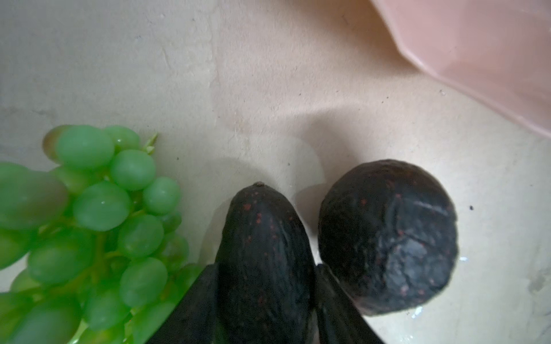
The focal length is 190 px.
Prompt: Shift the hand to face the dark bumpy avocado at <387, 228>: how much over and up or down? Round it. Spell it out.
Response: right five centimetres / up four centimetres

